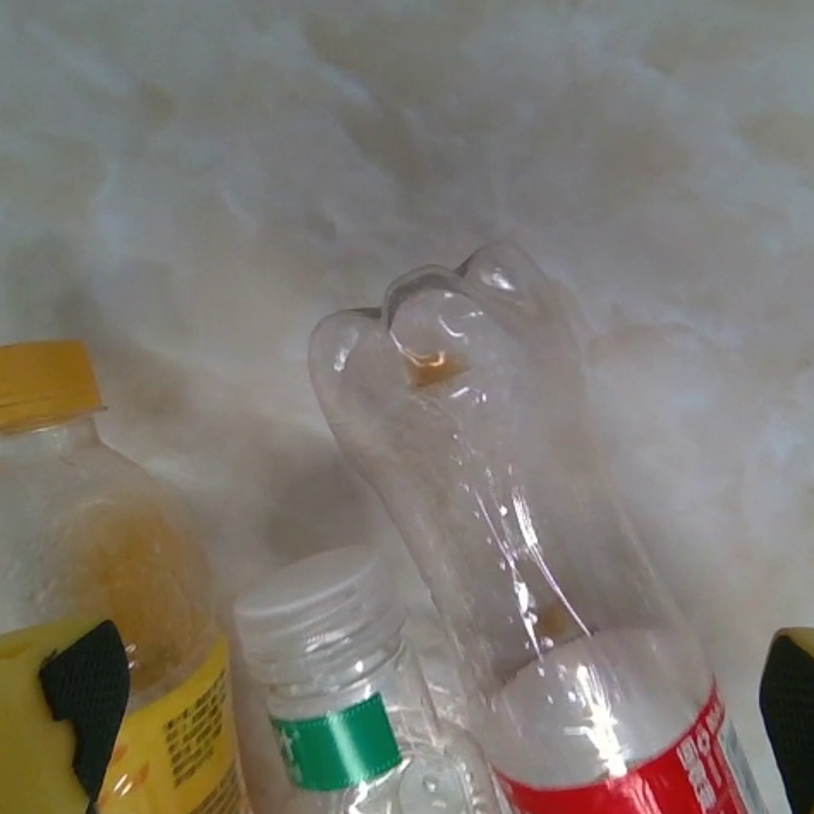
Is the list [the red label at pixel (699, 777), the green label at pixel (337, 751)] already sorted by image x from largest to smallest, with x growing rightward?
yes
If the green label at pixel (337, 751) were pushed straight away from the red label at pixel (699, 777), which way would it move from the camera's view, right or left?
left
